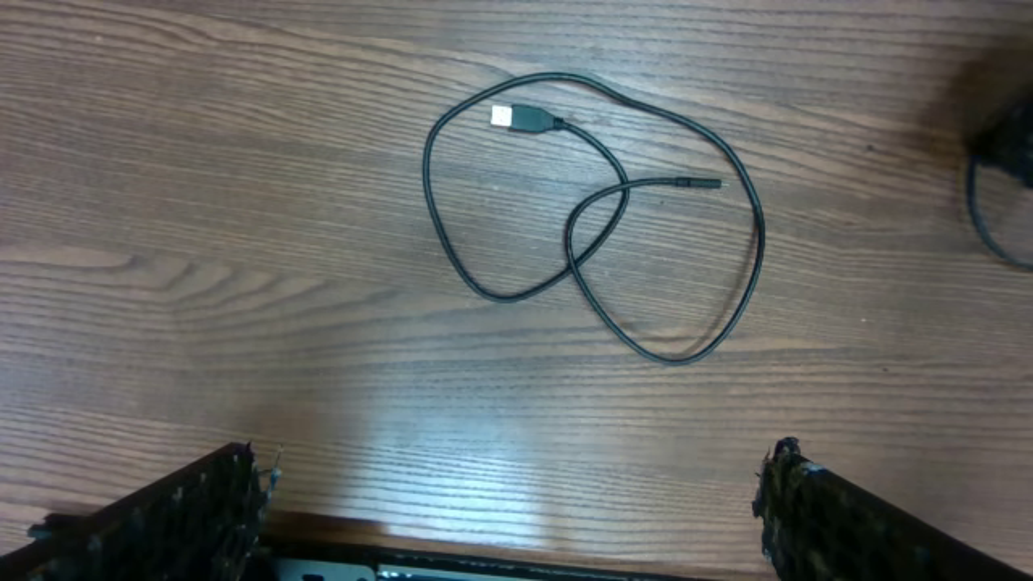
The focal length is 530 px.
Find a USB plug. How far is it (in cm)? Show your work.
Position in the image: (522, 118)
Edges: (491, 118), (560, 118)
Size in pixels = 560 - 491 = 69 px
Physical size ≈ 4.6 cm
Depth = focal length × physical size / size in pixels = 530 × 4.6 / 69 = 35.3 cm
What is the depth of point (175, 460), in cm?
38.9
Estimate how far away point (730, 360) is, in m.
0.39
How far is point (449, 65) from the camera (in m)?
0.34
